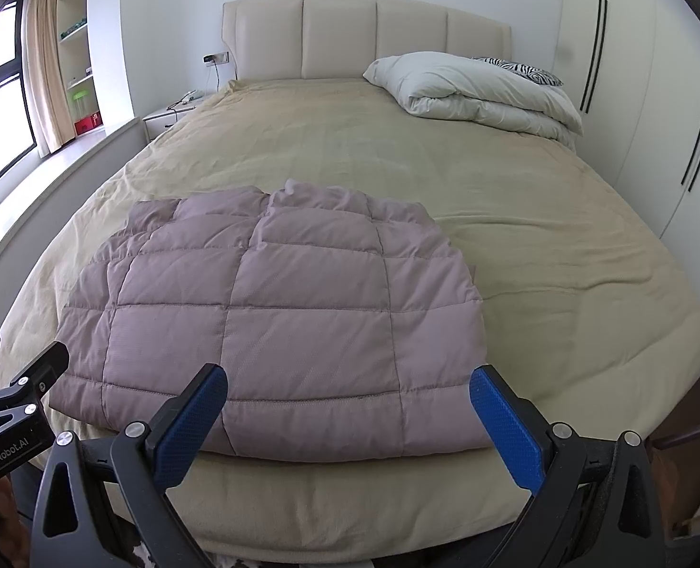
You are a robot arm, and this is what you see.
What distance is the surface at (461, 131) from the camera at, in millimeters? The surface at (461, 131) sits about 860 mm away.
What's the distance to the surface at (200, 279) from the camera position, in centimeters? Somewhere near 24.4 cm.
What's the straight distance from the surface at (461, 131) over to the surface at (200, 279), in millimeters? Around 958 mm, point to point.
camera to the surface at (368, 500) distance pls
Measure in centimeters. The surface at (368, 500) sits about 19.7 cm away.
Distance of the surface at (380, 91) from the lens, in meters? Its depth is about 1.273 m.
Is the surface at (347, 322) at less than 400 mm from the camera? Yes.
